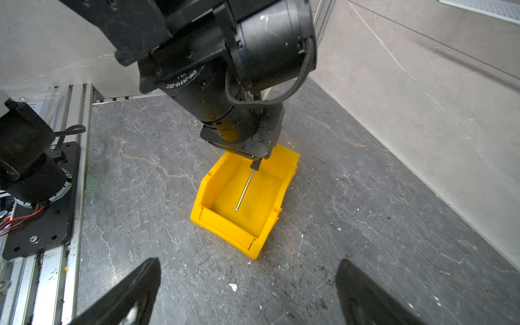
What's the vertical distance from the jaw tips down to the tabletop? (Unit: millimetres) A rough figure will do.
About 216 mm

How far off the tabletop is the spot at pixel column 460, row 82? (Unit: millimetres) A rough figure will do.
About 182 mm

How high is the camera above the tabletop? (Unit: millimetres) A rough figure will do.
About 320 mm

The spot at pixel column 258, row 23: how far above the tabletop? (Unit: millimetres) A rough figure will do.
About 285 mm

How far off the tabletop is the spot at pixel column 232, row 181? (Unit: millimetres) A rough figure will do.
About 0 mm

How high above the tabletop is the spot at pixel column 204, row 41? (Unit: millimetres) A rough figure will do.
About 272 mm

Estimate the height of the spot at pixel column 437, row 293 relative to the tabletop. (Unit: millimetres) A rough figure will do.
About 0 mm

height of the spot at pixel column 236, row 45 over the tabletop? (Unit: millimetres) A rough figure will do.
About 274 mm

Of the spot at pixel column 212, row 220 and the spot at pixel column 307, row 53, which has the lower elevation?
The spot at pixel column 212, row 220

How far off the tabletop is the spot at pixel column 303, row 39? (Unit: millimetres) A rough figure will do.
About 282 mm

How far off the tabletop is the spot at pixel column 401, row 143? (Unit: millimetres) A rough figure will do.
About 17 mm

